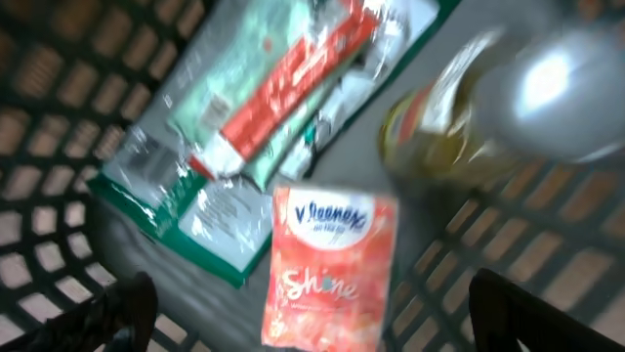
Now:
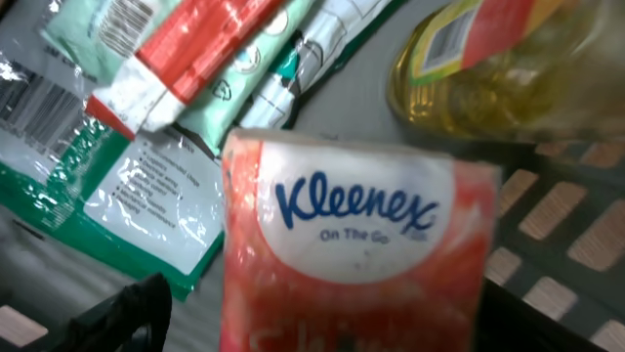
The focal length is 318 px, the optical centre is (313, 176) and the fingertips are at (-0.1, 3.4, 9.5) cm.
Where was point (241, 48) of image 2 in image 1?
[280, 127]
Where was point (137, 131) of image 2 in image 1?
[218, 177]
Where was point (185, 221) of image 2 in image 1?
[241, 234]
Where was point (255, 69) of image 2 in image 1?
[287, 138]
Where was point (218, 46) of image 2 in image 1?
[265, 127]
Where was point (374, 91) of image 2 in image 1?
[368, 146]
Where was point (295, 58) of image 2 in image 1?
[313, 129]
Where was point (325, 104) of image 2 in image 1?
[335, 155]
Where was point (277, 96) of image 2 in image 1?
[301, 154]
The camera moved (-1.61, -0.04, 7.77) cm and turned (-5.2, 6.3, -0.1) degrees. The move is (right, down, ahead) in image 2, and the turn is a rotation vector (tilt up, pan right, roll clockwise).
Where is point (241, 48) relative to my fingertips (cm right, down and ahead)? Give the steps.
In image 1: (280, 127)
Lens distortion: small
Corrected for the turn = (280, 127) rotated by (5.2, -6.3, 0.1) degrees = (243, 96)
Parallax in y = 96 − 48 = 48 px
Pixels from centre = 96 − 176 = -80 px
Depth = (focal length × move down − pixels from centre × move ahead) ÷ parallax = (318 × (-0.04) − (-80) × 7.77) ÷ 48 = (-12.72 − (-621.6)) ÷ 48 = 608.88 ÷ 48 = 12.7 cm
Right of the camera = (x − centre x) × depth ÷ focal length = (241 − 313) × 12.7 ÷ 318 = -2.9 cm
Down from the camera = (y − centre y) × depth ÷ focal length = (48 − 176) × 12.7 ÷ 318 = -5.1 cm
From the fingertips = (right, down, depth) − fingertips = (-2.9, -5.1, 12.7) − (-0.1, 3.4, 9.5) = (-2.8, -8.5, 3.2) cm
Would the fingertips close on that exact spot? no
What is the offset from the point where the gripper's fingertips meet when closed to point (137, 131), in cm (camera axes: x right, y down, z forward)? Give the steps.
In image 1: (218, 177)
Lens distortion: small
Corrected for the turn = (218, 177) rotated by (5.2, -6.3, 0.1) degrees = (178, 147)
Parallax in x = 178 − 137 = 41 px
Pixels from centre = 178 − 313 = -135 px
Depth = (focal length × move right − pixels from centre × move ahead) ÷ parallax = (318 × (-1.61) − (-135) × 7.77) ÷ 41 = (-511.98 − (-1048.95)) ÷ 41 = 536.97 ÷ 41 = 13.1 cm
Right of the camera = (x − centre x) × depth ÷ focal length = (137 − 313) × 13.1 ÷ 318 = -7.3 cm
Down from the camera = (y − centre y) × depth ÷ focal length = (131 − 176) × 13.1 ÷ 318 = -1.9 cm
From the fingertips = (right, down, depth) − fingertips = (-7.3, -1.9, 13.1) − (-0.1, 3.4, 9.5) = (-7.2, -5.3, 3.6) cm
Would the fingertips close on that exact spot? no
